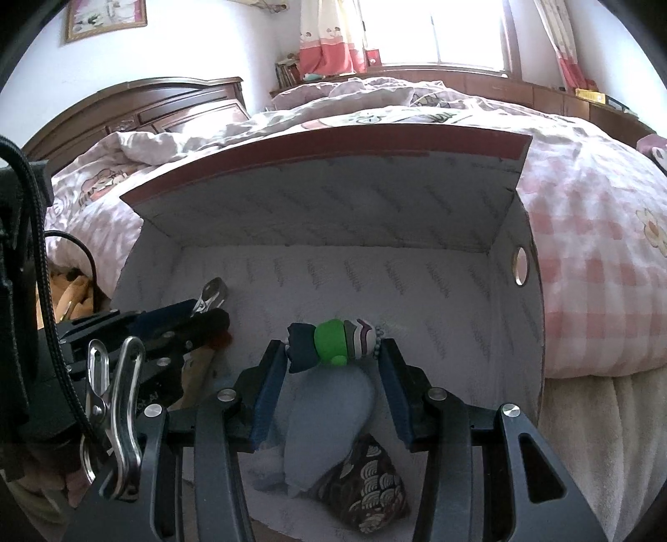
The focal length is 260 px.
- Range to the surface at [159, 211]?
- About 170 millimetres from the camera.
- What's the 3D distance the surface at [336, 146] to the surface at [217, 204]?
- 98 millimetres
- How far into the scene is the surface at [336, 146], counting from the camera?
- Approximately 99 millimetres.
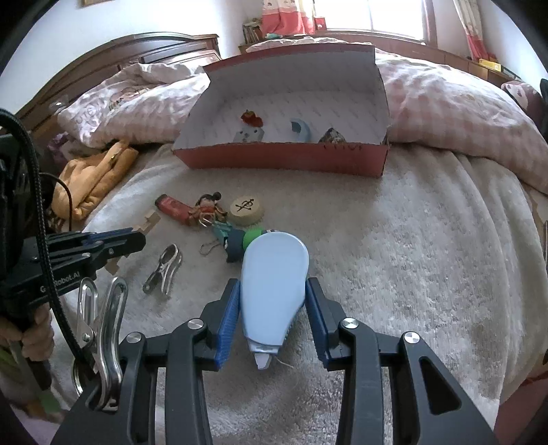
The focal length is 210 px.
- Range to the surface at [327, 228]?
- About 173 millimetres from the camera.
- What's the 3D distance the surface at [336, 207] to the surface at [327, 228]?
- 28 millimetres
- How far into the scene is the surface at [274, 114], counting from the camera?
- Approximately 288 millimetres.
